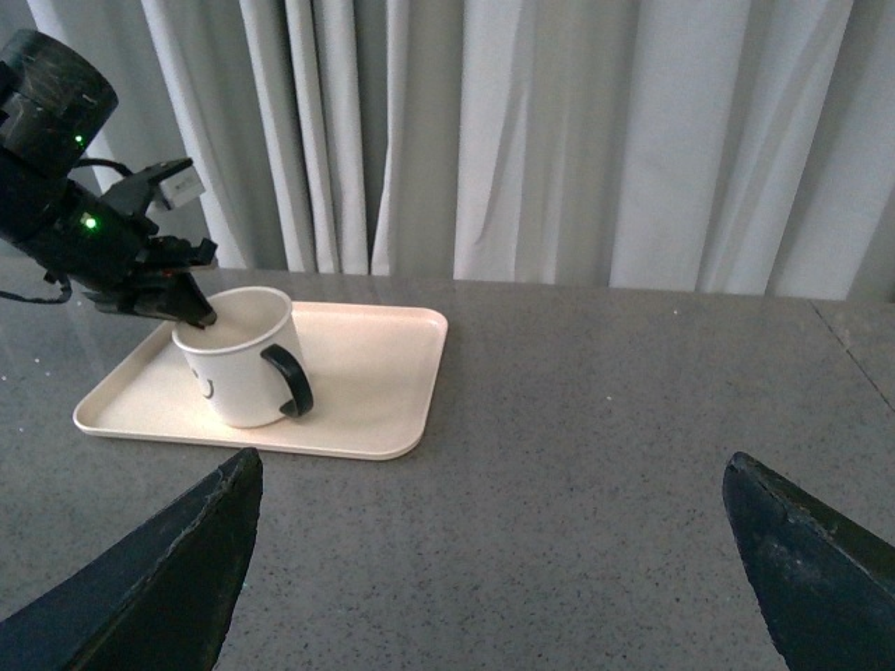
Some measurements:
Which side of the photo is the mug on, left or right?
Answer:
left
Suppose someone pokes the handle so it slides right in the picture; does it go toward the centre or away from the centre of the frame?
Answer:
toward the centre
In which direction, right or left, would the handle travel across the frame if it were taken away from the middle?
Answer:
left
With columns numbered from the right edge, is the column shift that would bring the mug to the centre positive or negative?
Answer:
negative
